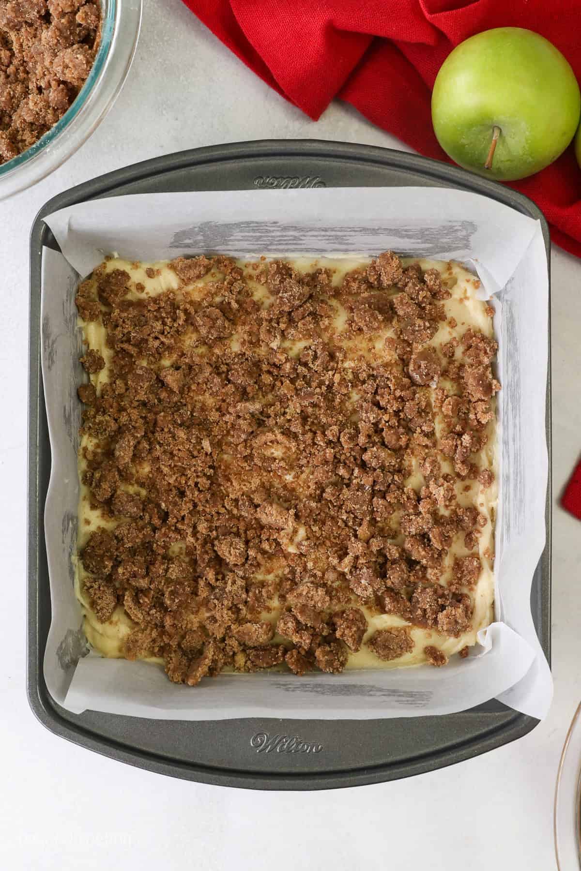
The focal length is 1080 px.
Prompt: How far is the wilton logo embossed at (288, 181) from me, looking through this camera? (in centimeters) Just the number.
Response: 48.8

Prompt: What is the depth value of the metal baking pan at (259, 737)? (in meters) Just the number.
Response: 0.478

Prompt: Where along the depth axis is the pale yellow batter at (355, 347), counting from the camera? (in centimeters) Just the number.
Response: 52.4

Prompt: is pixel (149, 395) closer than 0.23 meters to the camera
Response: No

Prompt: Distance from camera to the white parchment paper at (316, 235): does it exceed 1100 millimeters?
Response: No

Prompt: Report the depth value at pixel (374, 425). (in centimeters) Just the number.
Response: 52.1

